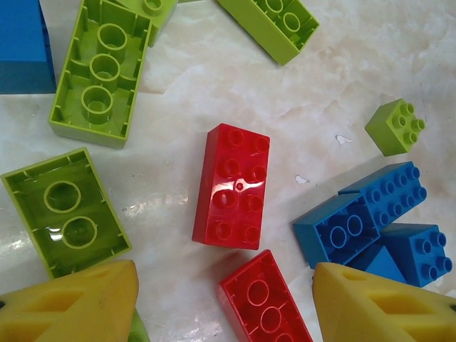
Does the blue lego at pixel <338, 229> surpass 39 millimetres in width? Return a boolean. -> true
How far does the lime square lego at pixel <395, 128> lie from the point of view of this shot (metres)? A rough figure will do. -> about 0.21 metres
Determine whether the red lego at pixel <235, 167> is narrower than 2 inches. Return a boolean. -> true
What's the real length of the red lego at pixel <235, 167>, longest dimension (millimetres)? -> about 62 millimetres
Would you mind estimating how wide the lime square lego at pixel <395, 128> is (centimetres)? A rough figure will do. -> about 4 centimetres
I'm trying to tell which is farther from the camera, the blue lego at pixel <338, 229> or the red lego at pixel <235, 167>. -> the blue lego
